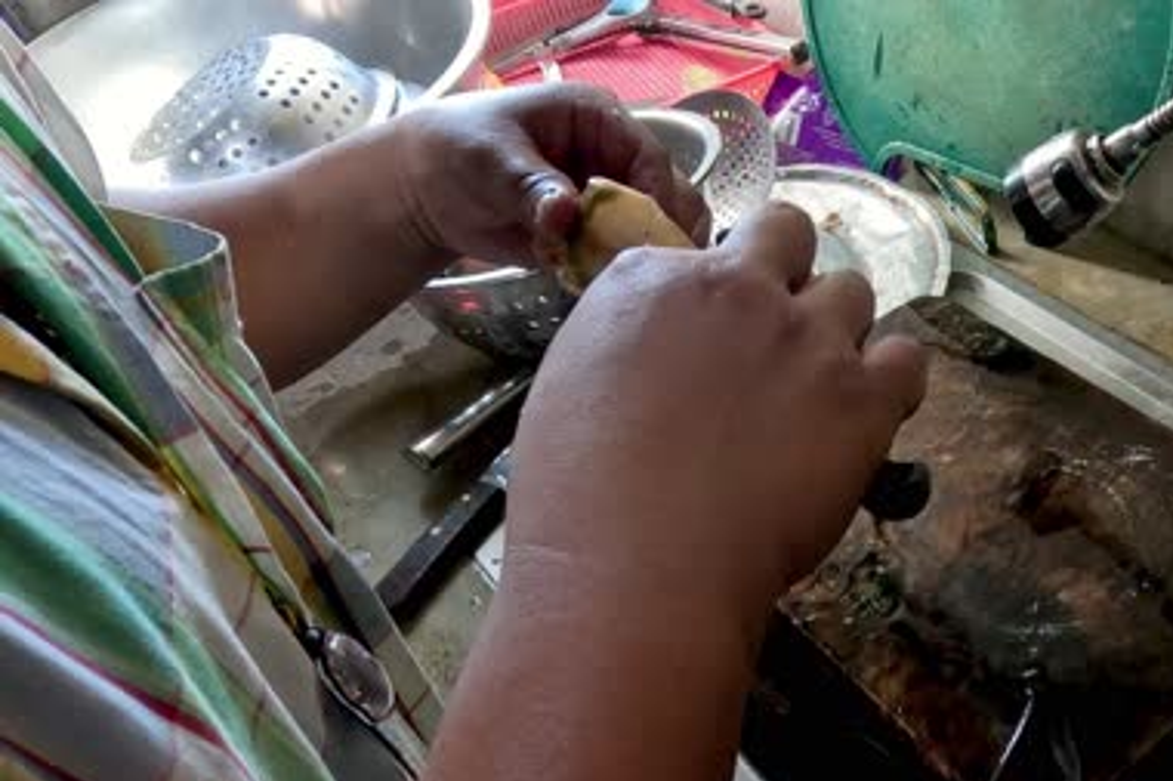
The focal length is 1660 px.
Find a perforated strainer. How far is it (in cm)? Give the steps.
Pixel: (263, 109)
Edge pixels: (131, 152), (387, 72)
Span in pixels = √((387 - 131)² + (152 - 72)²) = 268 px
Actual span ≈ 18.0 cm
Depth = focal length × actual span / span in pixels = 1660 × 18.0 / 268 = 111.5 cm
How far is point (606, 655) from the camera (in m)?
0.657
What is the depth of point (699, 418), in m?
0.698
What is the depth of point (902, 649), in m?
0.812
